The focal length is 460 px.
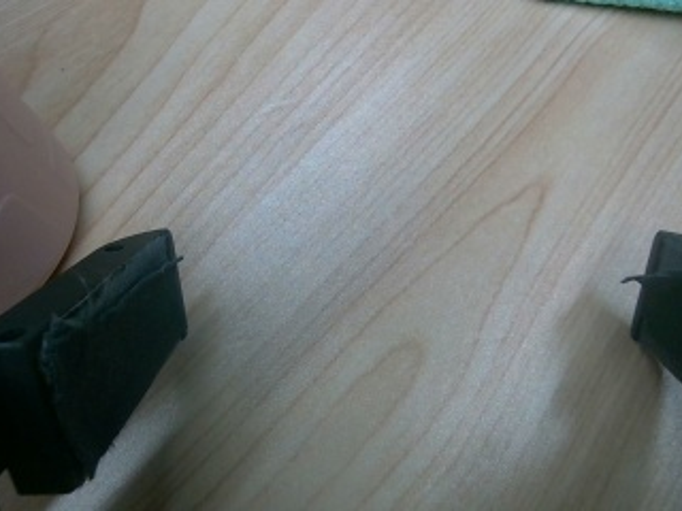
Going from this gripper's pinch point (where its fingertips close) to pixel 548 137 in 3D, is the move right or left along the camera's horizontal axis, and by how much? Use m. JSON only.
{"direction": "right", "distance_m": 0.034}

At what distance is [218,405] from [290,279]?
2.9cm

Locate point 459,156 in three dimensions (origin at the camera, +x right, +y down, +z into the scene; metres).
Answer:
(0.029, -0.024, 0.110)

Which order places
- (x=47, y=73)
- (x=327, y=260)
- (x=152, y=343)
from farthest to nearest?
1. (x=47, y=73)
2. (x=327, y=260)
3. (x=152, y=343)

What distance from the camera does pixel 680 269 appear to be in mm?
71

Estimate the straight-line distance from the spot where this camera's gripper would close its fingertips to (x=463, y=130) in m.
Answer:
0.036

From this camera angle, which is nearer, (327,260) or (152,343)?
(152,343)

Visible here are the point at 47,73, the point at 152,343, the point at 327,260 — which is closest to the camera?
the point at 152,343

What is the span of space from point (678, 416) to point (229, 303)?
0.093 m

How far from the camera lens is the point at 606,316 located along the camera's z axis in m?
0.094

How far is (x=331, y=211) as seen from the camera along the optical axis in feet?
0.350

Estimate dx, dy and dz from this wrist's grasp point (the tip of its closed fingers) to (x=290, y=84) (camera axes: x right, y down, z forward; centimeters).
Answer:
(-3.1, -4.7, 1.1)

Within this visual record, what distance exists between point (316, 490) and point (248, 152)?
7.7 centimetres

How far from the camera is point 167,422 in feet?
0.300

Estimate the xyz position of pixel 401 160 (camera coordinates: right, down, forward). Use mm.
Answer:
(15, -23, 111)

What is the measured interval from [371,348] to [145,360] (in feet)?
0.137

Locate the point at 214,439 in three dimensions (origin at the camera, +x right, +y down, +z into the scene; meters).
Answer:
(-0.024, 0.035, 0.090)

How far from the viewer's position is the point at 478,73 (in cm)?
12.0

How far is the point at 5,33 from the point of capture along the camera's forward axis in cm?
13.5

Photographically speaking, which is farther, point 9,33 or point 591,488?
point 9,33

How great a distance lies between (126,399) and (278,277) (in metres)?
0.039

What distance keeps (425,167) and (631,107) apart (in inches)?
2.26

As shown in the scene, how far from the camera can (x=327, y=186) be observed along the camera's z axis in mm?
109

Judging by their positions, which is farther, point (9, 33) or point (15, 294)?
point (9, 33)

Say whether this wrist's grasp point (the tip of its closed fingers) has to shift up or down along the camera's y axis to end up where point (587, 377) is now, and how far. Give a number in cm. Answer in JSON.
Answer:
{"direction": "down", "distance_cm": 2.3}

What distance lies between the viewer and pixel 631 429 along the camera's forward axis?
0.280 feet

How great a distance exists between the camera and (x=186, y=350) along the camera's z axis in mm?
97
